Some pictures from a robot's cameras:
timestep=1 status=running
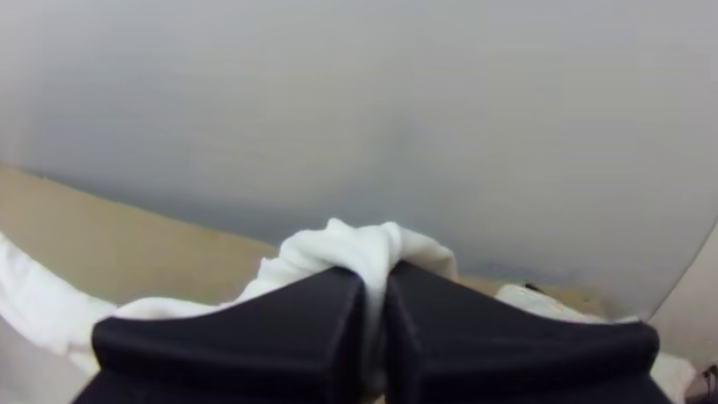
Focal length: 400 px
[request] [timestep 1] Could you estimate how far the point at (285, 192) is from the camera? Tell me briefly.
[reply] Looks like 587 millimetres.
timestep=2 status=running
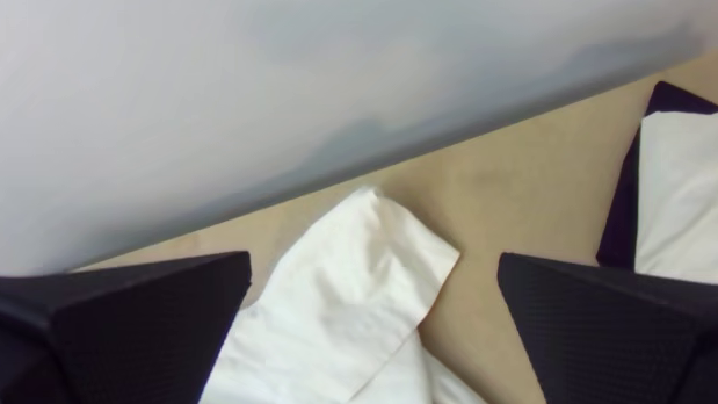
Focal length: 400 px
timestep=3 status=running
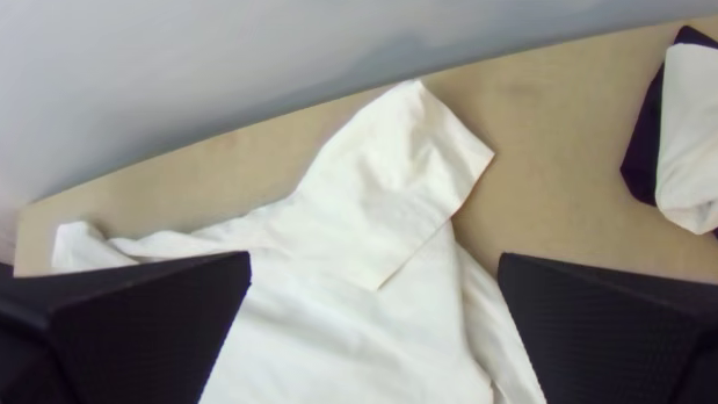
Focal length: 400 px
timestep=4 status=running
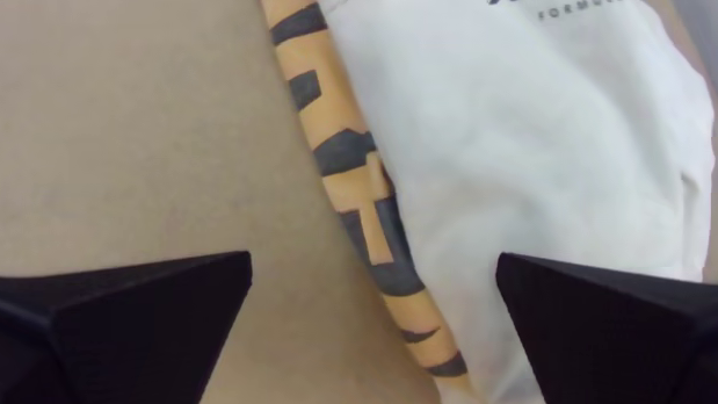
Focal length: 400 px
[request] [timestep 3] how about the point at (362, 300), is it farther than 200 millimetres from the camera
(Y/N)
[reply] Y.
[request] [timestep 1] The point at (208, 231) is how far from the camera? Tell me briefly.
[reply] About 595 millimetres from the camera.
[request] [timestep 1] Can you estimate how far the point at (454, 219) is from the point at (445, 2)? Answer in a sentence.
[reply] I get 313 millimetres.
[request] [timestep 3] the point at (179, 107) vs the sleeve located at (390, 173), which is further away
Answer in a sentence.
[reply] The point at (179, 107) is more distant.
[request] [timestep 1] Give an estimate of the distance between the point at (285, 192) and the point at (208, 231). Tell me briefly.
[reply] Approximately 143 millimetres.
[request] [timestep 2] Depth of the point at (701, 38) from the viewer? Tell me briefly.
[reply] Depth: 338 millimetres.
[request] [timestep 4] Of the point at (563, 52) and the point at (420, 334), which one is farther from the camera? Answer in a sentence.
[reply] The point at (420, 334) is further.
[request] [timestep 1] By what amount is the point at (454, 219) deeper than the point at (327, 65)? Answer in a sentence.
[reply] The point at (454, 219) is 117 millimetres farther back.
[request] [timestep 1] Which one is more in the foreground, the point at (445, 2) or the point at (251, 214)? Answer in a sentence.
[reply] The point at (445, 2) is closer.
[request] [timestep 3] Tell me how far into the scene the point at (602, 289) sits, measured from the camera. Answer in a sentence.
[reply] Its depth is about 62 millimetres.
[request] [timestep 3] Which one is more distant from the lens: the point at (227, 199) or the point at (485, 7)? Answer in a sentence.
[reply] The more distant is the point at (227, 199).
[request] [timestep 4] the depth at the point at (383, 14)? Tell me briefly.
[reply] 128 millimetres.
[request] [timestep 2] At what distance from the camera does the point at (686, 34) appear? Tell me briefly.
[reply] Depth: 327 millimetres.
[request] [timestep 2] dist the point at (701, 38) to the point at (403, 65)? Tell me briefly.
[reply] Estimated: 415 millimetres.
